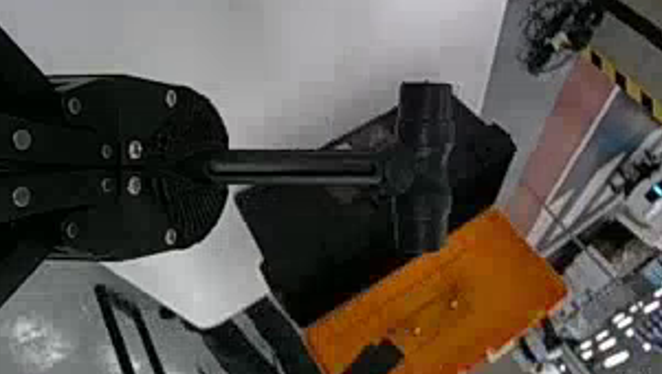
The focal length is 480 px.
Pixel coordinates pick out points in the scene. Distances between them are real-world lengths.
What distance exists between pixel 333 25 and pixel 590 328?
32.753ft

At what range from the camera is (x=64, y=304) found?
193.4 centimetres

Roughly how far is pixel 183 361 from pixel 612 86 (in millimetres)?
3597

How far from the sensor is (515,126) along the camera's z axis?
118.12 inches

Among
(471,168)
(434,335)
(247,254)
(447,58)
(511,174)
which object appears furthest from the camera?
(511,174)

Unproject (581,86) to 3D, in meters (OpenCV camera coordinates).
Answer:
(1.733, -0.692, 3.105)

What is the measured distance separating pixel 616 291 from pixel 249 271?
9.69m

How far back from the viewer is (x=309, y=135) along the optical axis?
0.60m

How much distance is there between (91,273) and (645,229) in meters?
9.26

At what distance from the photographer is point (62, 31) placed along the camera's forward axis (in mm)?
355

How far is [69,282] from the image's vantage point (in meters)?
1.84

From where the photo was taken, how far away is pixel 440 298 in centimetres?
72.4

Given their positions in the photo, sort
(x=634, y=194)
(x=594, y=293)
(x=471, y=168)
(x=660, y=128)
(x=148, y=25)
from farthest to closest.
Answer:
(x=594, y=293) → (x=634, y=194) → (x=660, y=128) → (x=471, y=168) → (x=148, y=25)

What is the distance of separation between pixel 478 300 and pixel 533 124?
277.3 cm

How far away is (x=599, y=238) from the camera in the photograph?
8808 mm

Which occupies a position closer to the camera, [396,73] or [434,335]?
[396,73]

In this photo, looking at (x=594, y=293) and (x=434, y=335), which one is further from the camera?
(x=594, y=293)

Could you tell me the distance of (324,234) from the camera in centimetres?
55.8

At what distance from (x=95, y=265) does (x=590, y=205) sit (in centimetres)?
673.5

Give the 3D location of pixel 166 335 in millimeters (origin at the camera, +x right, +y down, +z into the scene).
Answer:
(-867, 789, 2666)

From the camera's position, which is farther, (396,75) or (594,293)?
(594,293)

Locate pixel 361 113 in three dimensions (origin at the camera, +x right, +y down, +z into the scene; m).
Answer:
(0.042, -0.097, 0.624)

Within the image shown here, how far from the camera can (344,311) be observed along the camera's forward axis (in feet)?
2.39
